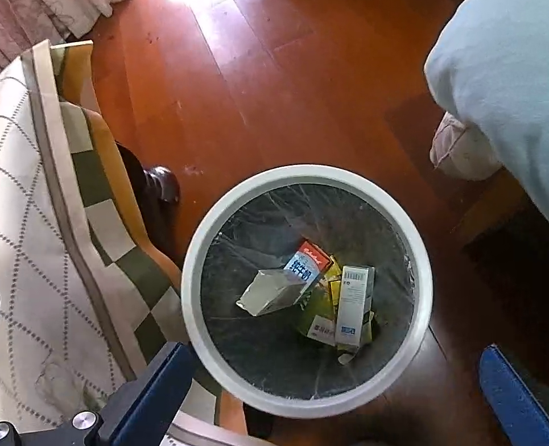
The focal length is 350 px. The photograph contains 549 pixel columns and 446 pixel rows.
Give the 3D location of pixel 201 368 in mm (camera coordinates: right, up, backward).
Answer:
(-107, -198, -450)

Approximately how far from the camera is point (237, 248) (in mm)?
399

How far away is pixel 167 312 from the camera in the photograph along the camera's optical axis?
42.8cm

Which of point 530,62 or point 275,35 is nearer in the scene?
point 530,62

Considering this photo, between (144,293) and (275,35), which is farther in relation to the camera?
(275,35)

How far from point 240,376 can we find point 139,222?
27.3cm

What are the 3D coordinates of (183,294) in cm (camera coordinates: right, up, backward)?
(-9.3, -7.0, -34.2)

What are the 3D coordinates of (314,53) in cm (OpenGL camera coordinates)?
(7.6, 37.4, -70.6)

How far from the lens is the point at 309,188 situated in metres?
0.354

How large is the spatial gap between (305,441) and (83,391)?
16.38 inches

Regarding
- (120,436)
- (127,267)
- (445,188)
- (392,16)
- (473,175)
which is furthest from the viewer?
(392,16)

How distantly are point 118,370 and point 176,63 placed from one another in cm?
76.7

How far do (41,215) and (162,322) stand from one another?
0.197 metres

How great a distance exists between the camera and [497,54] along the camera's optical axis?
12.7 cm

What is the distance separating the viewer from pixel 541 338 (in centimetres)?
44.0

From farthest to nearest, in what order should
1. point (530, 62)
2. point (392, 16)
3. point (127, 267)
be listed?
1. point (392, 16)
2. point (127, 267)
3. point (530, 62)

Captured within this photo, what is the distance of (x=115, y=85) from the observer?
873 mm

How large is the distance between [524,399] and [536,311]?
1.803 feet

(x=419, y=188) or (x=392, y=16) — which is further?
(x=392, y=16)

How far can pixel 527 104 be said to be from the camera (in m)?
0.115

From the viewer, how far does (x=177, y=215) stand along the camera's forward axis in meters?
0.689

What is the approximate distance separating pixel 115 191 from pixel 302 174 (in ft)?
0.898

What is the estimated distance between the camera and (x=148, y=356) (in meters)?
0.346
